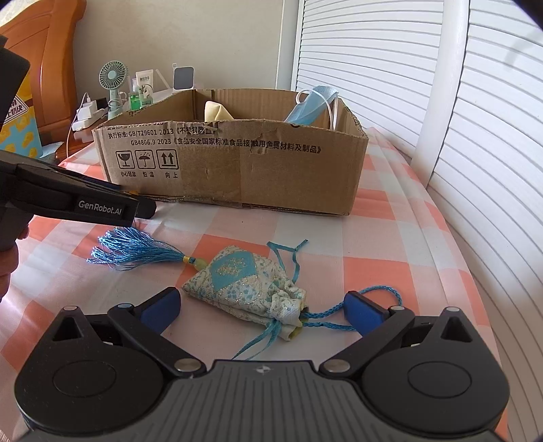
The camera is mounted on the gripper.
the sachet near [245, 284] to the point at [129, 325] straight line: 77 mm
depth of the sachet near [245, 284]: 140 mm
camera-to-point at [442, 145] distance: 288 mm
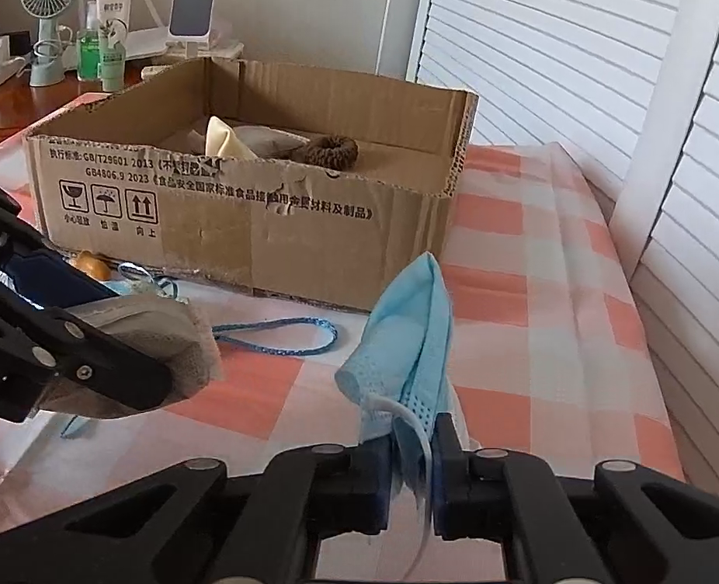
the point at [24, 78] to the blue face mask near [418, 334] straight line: 974 mm
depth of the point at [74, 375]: 148 mm
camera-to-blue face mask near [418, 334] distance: 134 mm
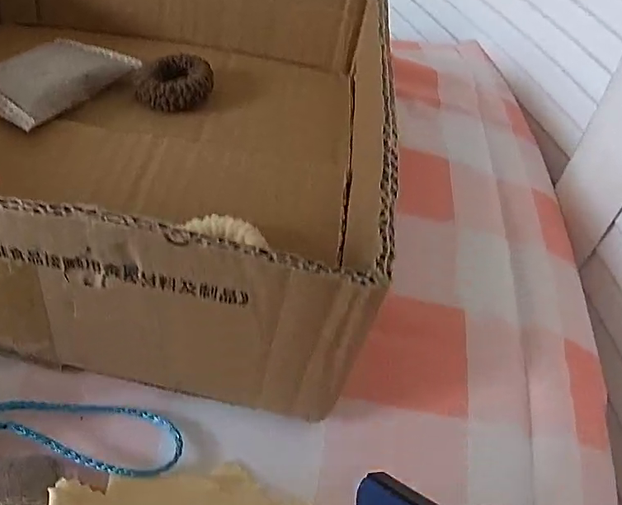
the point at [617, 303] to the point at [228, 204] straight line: 241 mm
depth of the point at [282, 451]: 204 mm
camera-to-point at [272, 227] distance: 260 mm
